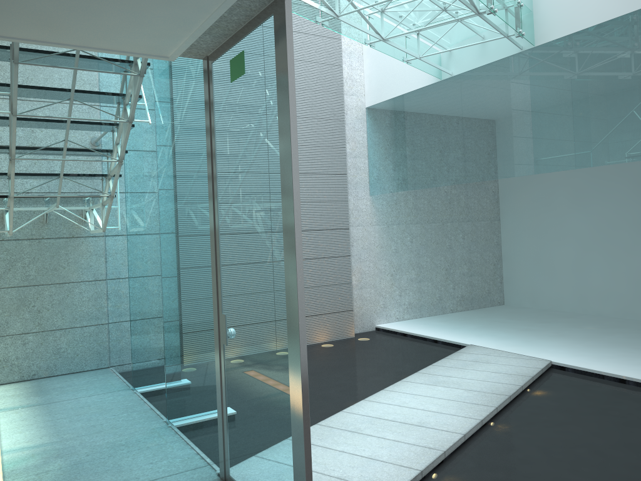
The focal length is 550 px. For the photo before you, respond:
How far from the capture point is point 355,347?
5802 mm

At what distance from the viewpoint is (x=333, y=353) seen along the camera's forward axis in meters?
5.55

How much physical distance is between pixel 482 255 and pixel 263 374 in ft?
19.8

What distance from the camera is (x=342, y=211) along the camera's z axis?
6303 mm

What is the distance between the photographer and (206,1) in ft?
6.42

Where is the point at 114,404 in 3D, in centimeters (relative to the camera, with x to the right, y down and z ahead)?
(-147, 131, 398)

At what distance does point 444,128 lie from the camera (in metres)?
5.64

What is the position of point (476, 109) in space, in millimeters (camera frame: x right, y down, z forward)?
(1478, -1064, 5272)

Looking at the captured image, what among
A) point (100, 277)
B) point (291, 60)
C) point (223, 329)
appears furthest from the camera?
point (100, 277)

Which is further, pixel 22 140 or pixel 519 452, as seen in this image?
pixel 22 140

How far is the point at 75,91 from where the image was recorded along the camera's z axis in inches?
133

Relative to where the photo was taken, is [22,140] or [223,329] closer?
[223,329]

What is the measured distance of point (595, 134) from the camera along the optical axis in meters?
4.26

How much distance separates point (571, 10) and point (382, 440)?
3.57 m

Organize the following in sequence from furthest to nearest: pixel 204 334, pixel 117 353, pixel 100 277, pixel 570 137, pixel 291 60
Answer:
pixel 100 277
pixel 117 353
pixel 570 137
pixel 204 334
pixel 291 60

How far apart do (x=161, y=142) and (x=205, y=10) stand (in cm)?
153

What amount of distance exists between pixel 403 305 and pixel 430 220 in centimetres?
118

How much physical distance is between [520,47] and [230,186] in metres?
3.37

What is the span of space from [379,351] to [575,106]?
2.89m

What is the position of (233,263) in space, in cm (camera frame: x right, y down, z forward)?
(-39, 19, 249)

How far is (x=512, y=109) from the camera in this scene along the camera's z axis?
491 cm

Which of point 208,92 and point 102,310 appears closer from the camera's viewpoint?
point 208,92

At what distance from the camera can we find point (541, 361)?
4.63m
